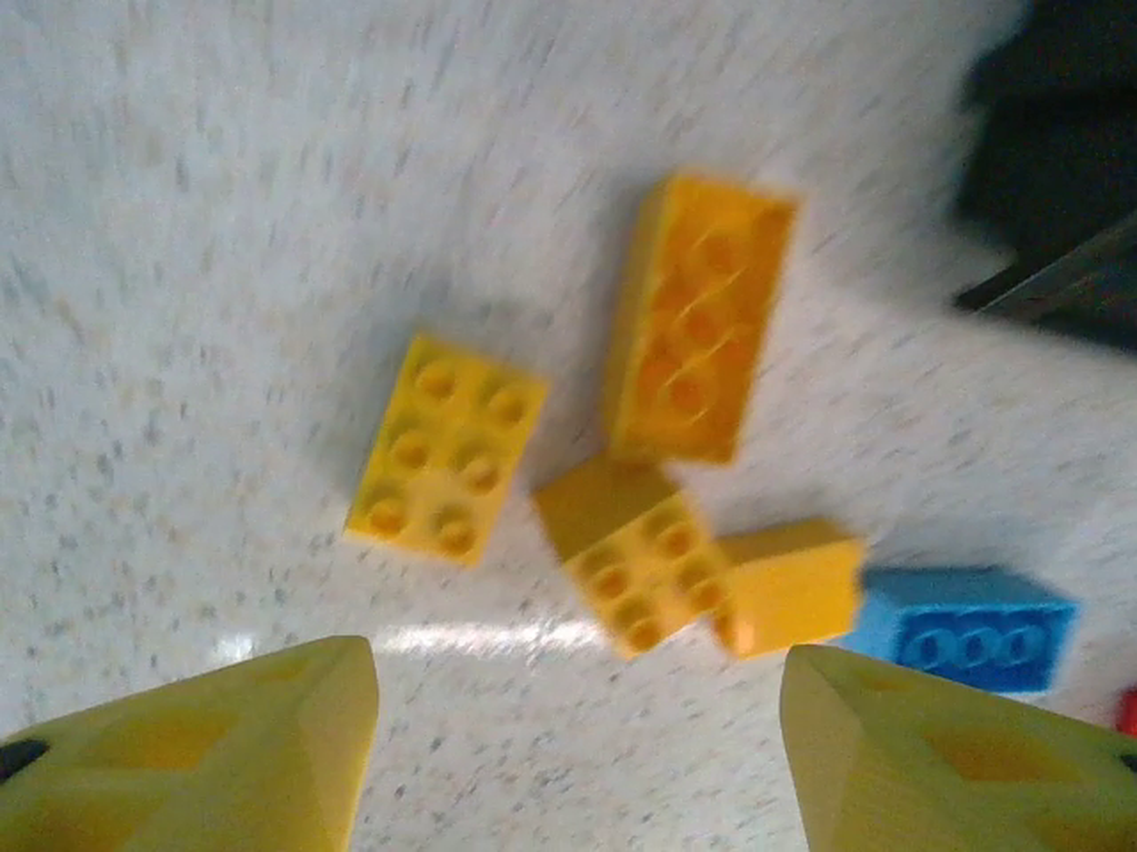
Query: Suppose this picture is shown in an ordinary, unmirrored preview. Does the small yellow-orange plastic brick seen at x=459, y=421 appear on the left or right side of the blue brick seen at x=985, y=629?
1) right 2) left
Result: 2) left
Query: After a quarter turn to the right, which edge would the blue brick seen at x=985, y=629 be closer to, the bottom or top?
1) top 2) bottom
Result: 2) bottom
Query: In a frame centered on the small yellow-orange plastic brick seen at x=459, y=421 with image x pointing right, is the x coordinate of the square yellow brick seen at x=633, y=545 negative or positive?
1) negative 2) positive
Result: 2) positive
